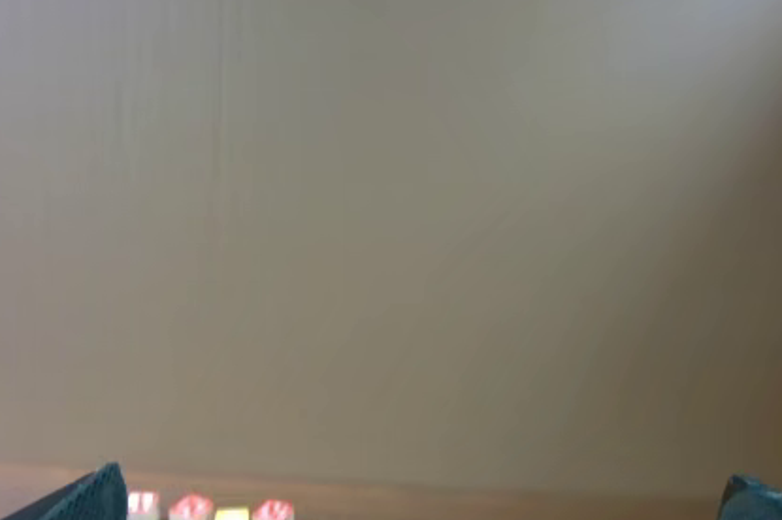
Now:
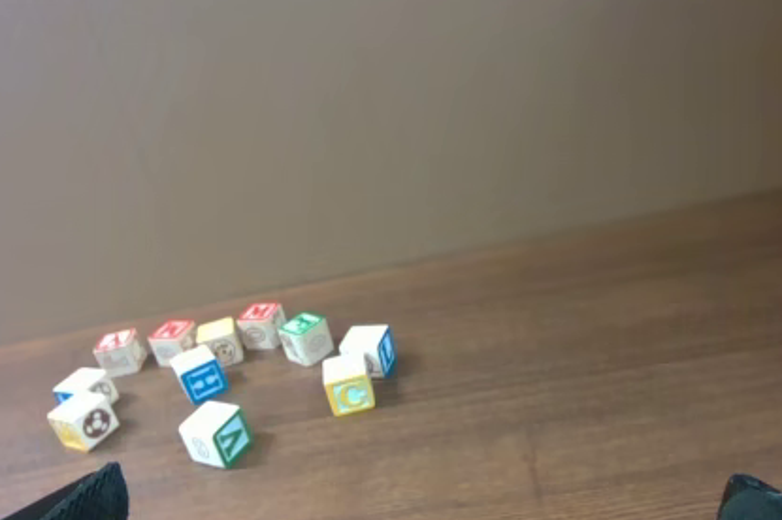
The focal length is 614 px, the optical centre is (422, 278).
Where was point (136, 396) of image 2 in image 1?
out of view
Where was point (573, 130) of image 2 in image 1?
[578, 413]
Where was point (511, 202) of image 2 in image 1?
[512, 458]
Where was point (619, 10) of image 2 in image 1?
[635, 331]
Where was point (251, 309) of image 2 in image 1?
[266, 506]
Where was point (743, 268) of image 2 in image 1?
out of view
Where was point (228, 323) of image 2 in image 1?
[244, 515]
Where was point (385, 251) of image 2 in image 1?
[391, 471]
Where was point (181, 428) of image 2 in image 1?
out of view
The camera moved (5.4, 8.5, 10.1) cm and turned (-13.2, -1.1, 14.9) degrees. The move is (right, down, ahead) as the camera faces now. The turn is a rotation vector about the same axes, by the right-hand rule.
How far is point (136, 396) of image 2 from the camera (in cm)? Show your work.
Same point in image 1: out of view, so can't triangulate
Estimated depth ≈ 50.0 cm
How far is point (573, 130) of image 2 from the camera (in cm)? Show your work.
Same point in image 1: (578, 413)
Lens distortion: small
Without the rotation = (578, 413) rotated by (13.2, 1.1, -14.9) degrees = (599, 226)
Parallax in y = 226 − 130 = 96 px
Pixels from centre = 226 − 278 = -52 px
Depth = (focal length × move down − pixels from centre × move ahead) / parallax = (614 × 8.5 − (-52) × 10.1) / 96 = (5219 − (-525.2)) / 96 = 5744.2 / 96 = 59.8 cm
